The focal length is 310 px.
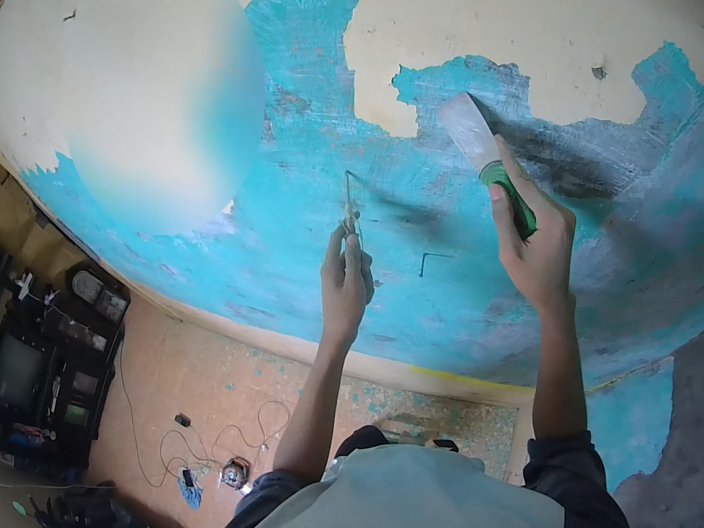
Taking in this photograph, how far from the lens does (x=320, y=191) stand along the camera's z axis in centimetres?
46.2

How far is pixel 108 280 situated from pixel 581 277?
11.513ft

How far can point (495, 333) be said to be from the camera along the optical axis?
75.6cm

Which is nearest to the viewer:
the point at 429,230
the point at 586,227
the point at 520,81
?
the point at 520,81

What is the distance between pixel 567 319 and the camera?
0.830 feet

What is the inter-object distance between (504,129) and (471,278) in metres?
0.337

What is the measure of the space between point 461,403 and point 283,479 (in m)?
1.936

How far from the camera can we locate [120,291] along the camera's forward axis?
7.792ft

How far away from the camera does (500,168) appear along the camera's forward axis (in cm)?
25.8

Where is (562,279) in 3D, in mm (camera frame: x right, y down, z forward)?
(200, 14, 243)

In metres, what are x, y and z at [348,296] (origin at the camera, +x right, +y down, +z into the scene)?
(-0.005, 0.038, 0.367)

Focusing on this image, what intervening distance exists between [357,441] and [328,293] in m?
0.715

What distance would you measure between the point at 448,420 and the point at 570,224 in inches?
79.53

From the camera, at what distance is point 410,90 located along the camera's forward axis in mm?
273

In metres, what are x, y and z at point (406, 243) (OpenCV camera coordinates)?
(0.092, -0.035, 0.522)

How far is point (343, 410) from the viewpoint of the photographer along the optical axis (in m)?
1.920

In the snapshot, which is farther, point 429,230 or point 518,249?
point 429,230

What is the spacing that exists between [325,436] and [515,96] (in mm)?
474

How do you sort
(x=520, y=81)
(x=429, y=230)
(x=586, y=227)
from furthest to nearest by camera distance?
(x=429, y=230), (x=586, y=227), (x=520, y=81)

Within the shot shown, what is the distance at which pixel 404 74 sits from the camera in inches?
10.16

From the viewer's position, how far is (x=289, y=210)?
0.535 metres

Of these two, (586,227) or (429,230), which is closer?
(586,227)

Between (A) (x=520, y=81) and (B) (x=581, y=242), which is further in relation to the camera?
(B) (x=581, y=242)
